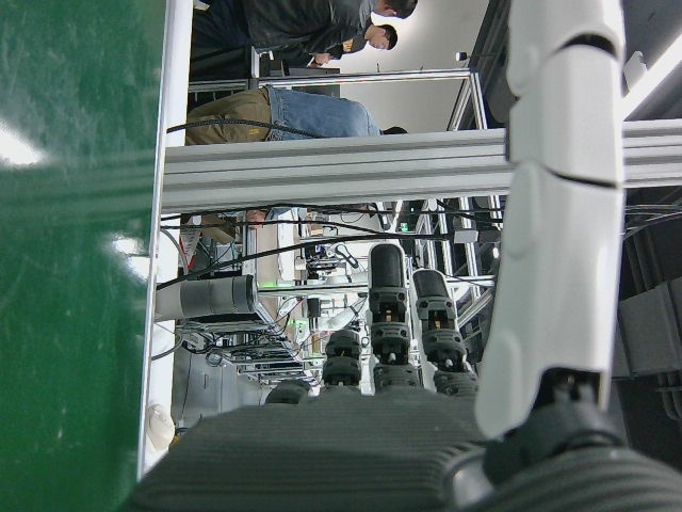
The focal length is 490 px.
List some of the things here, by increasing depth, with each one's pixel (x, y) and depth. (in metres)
silver aluminum profile beam: [467, 162]; 0.463 m
gray metal cylinder: [203, 298]; 0.901 m

